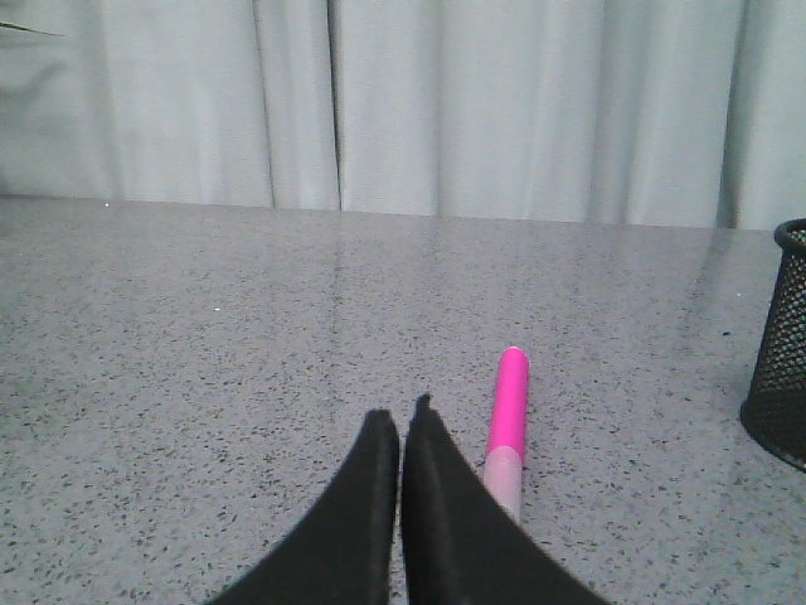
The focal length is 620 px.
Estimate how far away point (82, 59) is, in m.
0.639
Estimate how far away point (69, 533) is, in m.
0.229
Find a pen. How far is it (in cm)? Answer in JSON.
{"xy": [508, 427], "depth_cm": 27.6}
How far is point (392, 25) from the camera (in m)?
0.603
